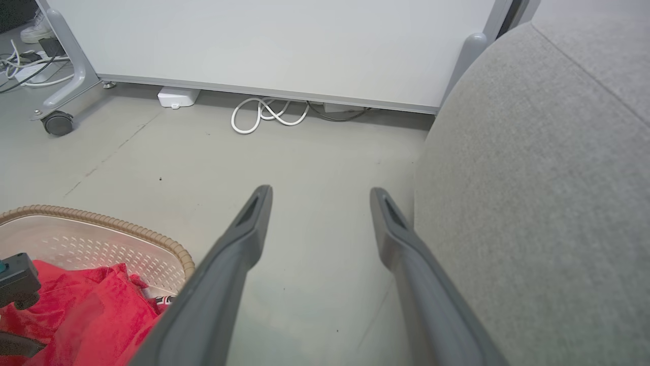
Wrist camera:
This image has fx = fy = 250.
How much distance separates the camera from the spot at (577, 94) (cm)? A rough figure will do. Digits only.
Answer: 13
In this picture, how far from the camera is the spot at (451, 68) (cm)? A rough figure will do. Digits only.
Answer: 51
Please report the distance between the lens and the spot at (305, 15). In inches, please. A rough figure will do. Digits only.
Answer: 19
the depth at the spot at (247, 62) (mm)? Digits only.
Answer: 580
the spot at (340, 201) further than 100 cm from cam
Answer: No.
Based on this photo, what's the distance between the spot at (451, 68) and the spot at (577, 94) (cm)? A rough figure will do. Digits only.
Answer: 45
